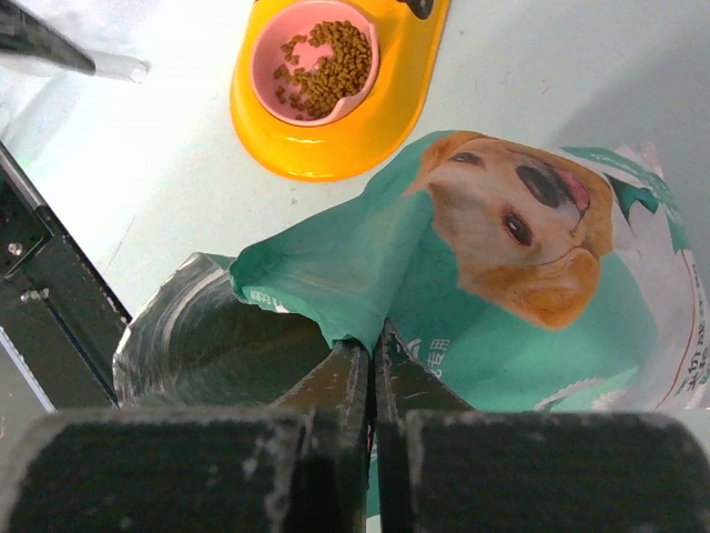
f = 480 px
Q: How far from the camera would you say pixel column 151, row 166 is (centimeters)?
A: 54
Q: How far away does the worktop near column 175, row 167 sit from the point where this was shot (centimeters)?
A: 53
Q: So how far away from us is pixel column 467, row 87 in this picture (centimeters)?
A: 47
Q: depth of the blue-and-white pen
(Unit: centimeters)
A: no blue-and-white pen in view
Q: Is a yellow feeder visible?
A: yes
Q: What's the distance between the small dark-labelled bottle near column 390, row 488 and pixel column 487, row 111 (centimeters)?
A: not in view
